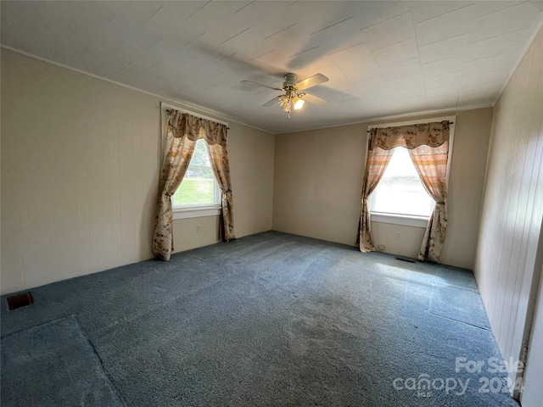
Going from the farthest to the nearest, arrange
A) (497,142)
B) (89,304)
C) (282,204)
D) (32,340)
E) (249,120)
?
(282,204), (249,120), (497,142), (89,304), (32,340)

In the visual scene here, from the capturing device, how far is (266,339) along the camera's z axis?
172 cm

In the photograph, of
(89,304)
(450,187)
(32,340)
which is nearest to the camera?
(32,340)

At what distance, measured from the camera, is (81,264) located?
2.62 m

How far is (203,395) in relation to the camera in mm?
1258

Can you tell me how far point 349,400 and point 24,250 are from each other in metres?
3.22

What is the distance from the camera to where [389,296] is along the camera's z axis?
2.42 meters

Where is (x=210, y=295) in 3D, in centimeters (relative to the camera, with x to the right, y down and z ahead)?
(-65, 99, 235)

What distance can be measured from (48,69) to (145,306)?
2655 millimetres

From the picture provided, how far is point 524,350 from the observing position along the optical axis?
1.31 m

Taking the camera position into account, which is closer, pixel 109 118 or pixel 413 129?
pixel 109 118

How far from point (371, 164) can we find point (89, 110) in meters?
4.15

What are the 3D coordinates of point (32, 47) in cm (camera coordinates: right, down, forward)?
(-223, -146, 203)

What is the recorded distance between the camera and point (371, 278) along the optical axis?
2.85 metres

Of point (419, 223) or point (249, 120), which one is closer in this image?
point (419, 223)

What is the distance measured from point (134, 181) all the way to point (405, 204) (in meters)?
4.26

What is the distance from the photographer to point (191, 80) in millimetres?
2594

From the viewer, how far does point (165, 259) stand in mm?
3197

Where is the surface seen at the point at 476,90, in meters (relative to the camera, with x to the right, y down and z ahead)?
(2.45, -1.35, 2.60)

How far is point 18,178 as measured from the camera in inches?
85.2

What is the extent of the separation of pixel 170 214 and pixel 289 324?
2.35 meters

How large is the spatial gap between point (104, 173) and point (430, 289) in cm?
424

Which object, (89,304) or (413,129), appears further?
(413,129)
